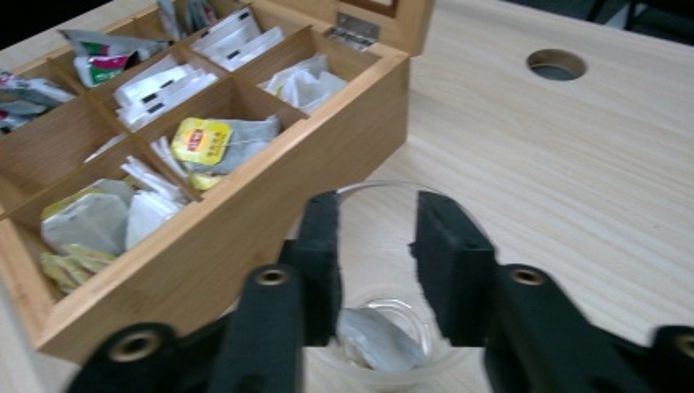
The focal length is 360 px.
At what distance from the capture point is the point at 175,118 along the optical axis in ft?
0.690

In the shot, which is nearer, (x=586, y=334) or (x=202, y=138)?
(x=586, y=334)

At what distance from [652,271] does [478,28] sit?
0.277 meters

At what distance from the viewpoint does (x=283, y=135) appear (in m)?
0.186

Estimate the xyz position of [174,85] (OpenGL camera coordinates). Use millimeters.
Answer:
(-115, 74, -238)

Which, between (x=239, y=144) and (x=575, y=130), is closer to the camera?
(x=239, y=144)

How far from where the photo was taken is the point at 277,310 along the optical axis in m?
0.061

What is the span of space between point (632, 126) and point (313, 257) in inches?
11.82

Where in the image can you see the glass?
(360, 190)

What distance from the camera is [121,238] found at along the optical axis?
0.202 meters

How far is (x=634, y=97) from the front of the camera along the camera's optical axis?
28.4 cm

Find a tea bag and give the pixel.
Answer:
(372, 339)

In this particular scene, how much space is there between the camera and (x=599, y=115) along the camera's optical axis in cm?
27.6

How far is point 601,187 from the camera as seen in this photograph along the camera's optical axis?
235 mm

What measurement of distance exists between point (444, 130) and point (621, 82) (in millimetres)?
159

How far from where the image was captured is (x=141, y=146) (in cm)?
19.7

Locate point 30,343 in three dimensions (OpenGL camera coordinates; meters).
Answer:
(-0.188, -0.088, -0.210)

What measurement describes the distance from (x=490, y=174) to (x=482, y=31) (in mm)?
193

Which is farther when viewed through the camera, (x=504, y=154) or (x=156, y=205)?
(x=504, y=154)
